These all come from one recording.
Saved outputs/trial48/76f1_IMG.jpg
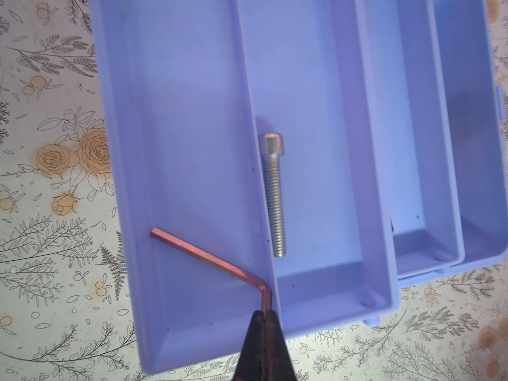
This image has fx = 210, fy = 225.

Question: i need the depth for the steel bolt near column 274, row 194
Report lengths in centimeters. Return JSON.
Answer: {"result_cm": 11.0}

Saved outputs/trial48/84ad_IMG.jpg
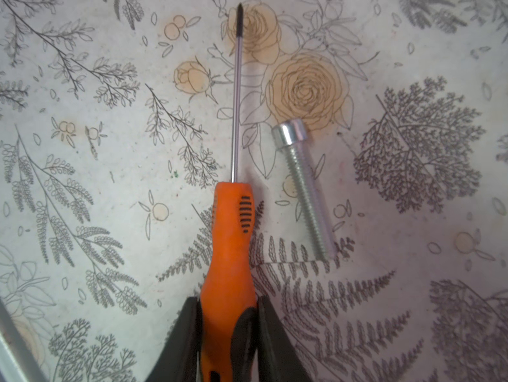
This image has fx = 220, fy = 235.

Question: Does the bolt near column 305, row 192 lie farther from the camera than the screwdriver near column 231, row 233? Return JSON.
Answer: {"result": true}

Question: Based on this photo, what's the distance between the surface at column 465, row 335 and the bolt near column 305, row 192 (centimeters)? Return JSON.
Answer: {"result_cm": 9.2}

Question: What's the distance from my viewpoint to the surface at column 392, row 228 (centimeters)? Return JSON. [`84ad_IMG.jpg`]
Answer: {"result_cm": 11.1}

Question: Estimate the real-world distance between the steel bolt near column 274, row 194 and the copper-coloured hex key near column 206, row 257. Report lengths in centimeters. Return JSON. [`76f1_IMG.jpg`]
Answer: {"result_cm": 4.6}

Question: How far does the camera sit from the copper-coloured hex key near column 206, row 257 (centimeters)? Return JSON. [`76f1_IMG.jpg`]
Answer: {"result_cm": 11.0}

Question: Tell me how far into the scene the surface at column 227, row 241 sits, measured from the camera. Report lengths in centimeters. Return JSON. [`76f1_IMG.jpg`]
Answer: {"result_cm": 11.3}

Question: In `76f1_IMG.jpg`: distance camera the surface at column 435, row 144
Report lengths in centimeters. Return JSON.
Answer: {"result_cm": 15.4}

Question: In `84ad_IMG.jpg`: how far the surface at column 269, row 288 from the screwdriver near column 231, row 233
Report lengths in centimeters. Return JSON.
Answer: {"result_cm": 3.7}

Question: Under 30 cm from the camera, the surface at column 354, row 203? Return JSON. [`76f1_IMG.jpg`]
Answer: {"result": true}

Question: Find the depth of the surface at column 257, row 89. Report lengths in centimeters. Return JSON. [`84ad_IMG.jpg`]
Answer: {"result_cm": 11.0}

